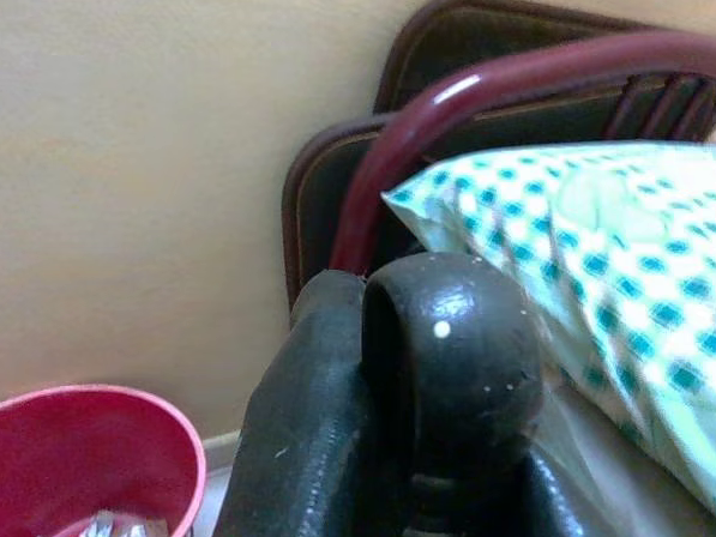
(1) Please tell me the depth of the spot at 672,157 as seen from the camera.
[a] 86.4 cm
[b] 13.6 cm
[c] 46.7 cm
[d] 25.2 cm
Solution: c
(2) How far does the camera sit from the spot at 404,42?
[a] 50.5 cm
[b] 27.5 cm
Solution: a
(3) Depth check: which is nearer the camera, the spot at 636,492 or the spot at 156,442?
[a] the spot at 636,492
[b] the spot at 156,442
Solution: a
(4) Could you figure out which of the spot at 337,379 and the spot at 632,88 is farther away?
[a] the spot at 337,379
[b] the spot at 632,88
Solution: b
(5) Looking at this photo, what's the depth of the spot at 265,64?
[a] 46.9 cm
[b] 24.8 cm
[c] 88.5 cm
[d] 13.2 cm
Solution: a
(6) Q: distance between the spot at 632,88 and the spot at 337,379?
[a] 64.1 cm
[b] 34.2 cm
Solution: a
